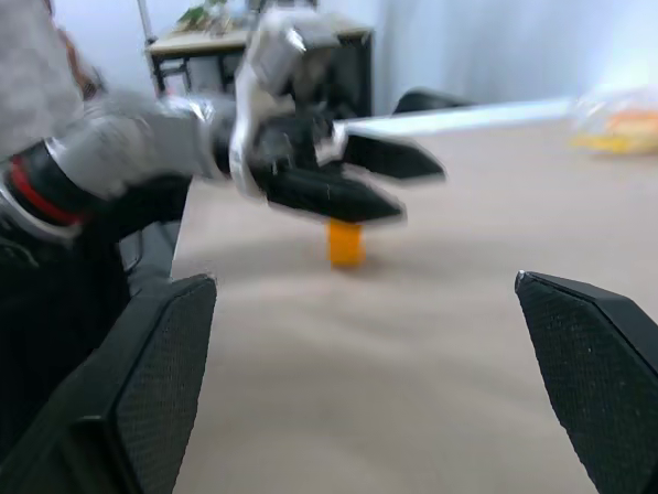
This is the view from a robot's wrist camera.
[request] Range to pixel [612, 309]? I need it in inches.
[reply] Approx. 3 in.
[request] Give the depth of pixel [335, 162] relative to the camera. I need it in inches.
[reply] Approx. 12 in.
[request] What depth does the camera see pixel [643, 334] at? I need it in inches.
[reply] Approx. 3 in.
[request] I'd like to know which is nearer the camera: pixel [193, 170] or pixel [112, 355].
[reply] Pixel [112, 355].
